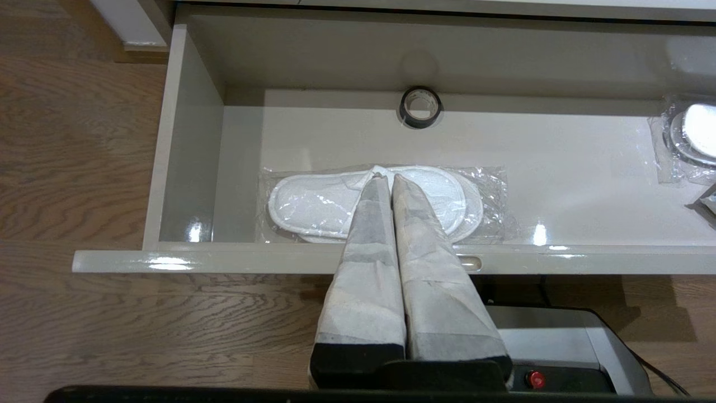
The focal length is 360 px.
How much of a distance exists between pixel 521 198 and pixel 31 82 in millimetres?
1302

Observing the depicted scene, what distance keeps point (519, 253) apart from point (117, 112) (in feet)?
3.599

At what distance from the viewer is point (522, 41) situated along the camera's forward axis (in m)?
0.464

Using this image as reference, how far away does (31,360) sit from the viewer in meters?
0.838

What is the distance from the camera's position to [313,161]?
0.562 m

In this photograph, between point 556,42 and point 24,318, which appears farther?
point 24,318

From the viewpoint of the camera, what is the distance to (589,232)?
0.561 metres

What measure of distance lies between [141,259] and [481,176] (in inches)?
18.34

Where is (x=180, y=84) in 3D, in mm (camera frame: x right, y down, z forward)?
(-201, -138, 409)

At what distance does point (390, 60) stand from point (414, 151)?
0.141 m

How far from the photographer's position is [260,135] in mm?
567

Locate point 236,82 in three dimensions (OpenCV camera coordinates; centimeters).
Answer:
(-19.2, -19.5, 57.1)

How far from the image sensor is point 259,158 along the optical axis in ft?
1.826

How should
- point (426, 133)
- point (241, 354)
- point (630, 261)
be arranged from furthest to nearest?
point (241, 354)
point (426, 133)
point (630, 261)

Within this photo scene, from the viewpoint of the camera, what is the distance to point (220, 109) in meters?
0.553

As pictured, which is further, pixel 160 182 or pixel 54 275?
pixel 54 275

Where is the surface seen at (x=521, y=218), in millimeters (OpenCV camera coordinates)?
(248, 16, 560)

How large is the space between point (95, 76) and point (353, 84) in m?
0.892

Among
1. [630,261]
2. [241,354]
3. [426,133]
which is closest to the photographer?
[630,261]

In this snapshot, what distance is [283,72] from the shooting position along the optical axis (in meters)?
0.546

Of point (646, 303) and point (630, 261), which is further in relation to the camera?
point (646, 303)

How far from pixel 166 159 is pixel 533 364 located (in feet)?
2.147

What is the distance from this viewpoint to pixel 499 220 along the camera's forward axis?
55.3 cm
